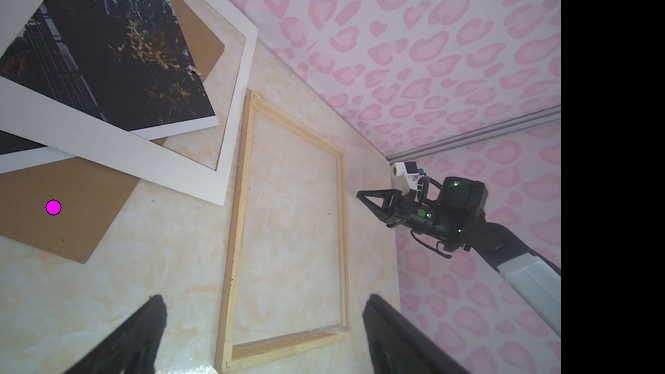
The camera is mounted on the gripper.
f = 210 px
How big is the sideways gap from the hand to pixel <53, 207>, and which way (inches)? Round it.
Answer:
9 inches left.
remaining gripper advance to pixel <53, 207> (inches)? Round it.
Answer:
5 inches.
